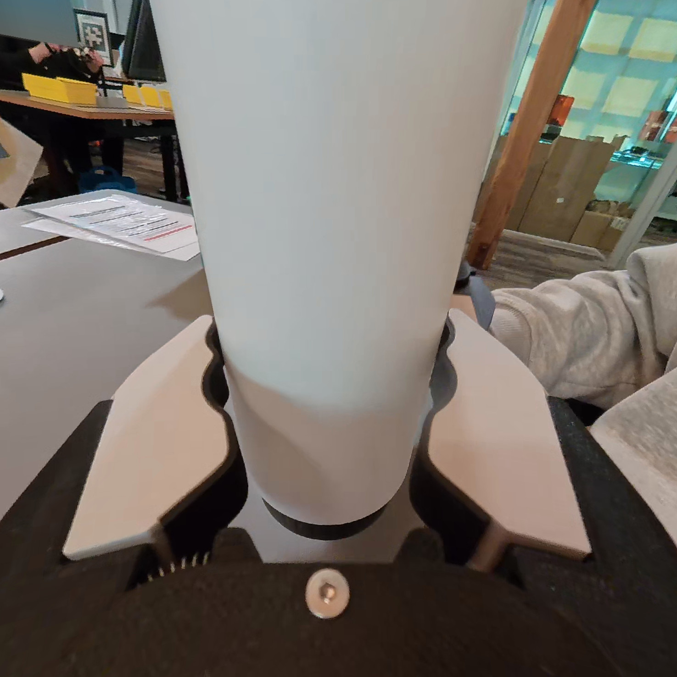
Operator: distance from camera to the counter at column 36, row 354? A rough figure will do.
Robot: Maybe 35cm.
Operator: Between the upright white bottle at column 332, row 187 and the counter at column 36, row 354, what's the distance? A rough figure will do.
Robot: About 40cm, straight-line.
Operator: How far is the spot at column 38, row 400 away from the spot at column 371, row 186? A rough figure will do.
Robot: My estimate is 35cm.
